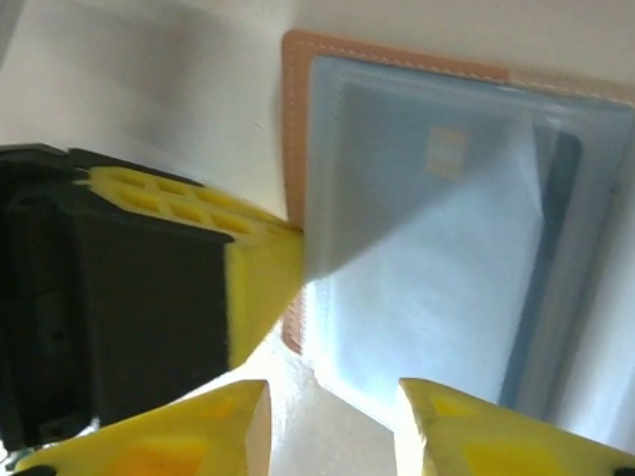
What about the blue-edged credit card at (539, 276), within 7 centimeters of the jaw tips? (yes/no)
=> yes
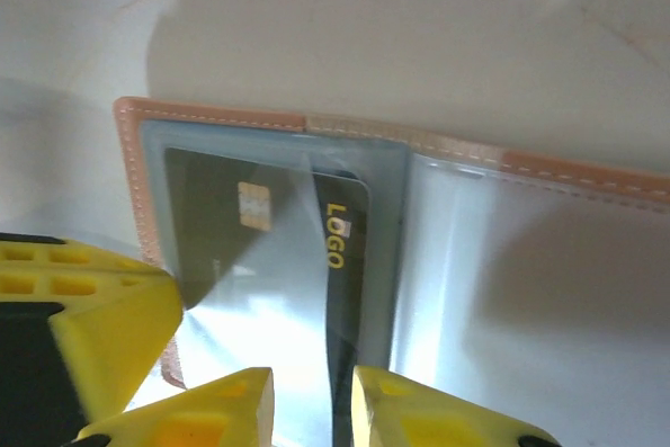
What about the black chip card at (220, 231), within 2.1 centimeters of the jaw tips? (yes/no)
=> no
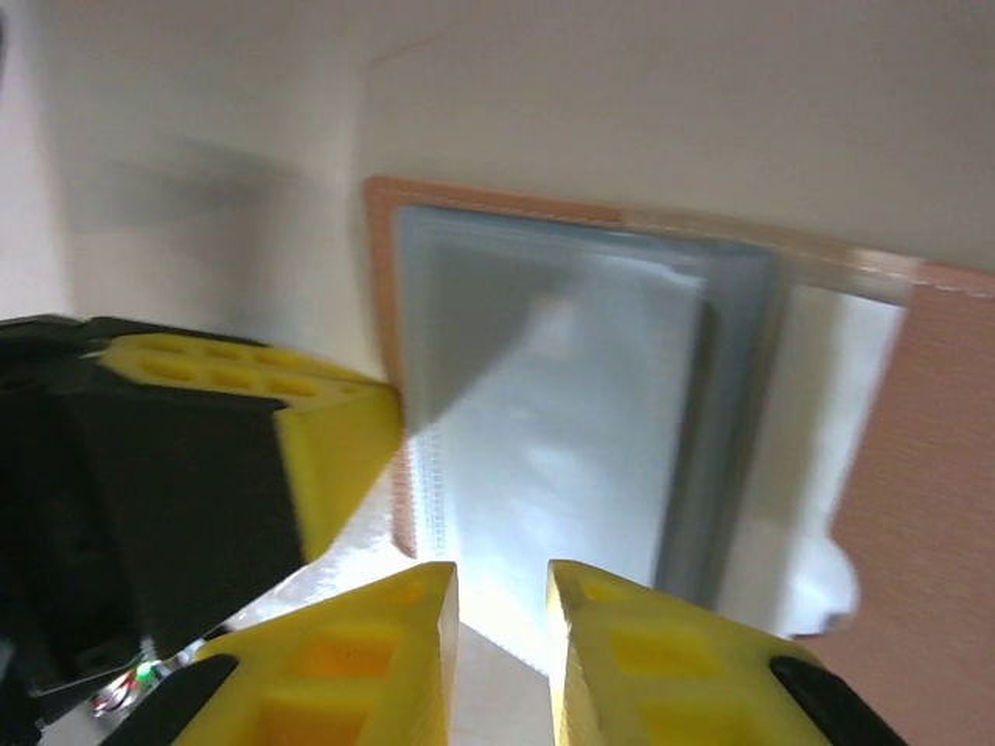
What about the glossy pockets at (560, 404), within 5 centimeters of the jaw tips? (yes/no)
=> yes
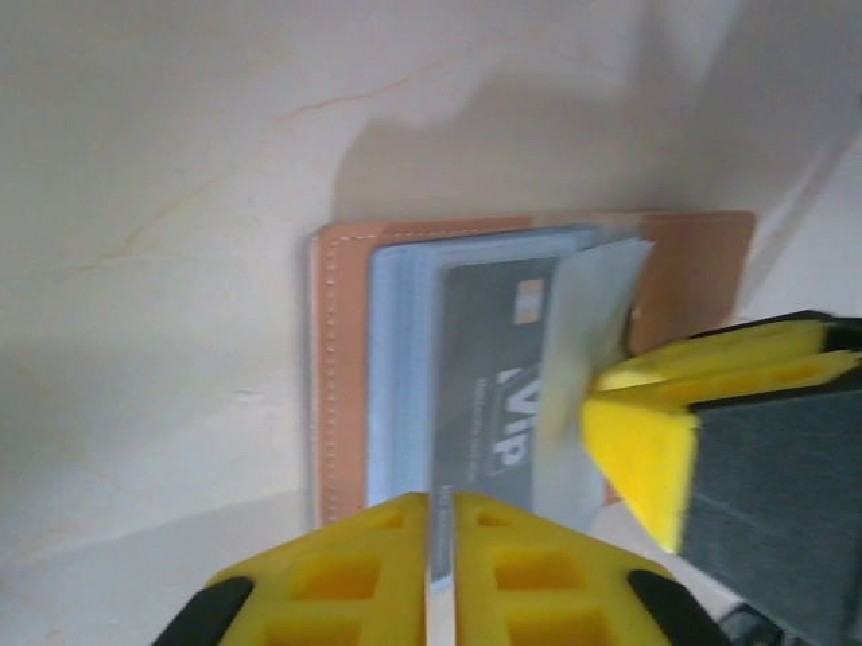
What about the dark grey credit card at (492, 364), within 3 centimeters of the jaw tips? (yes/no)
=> no
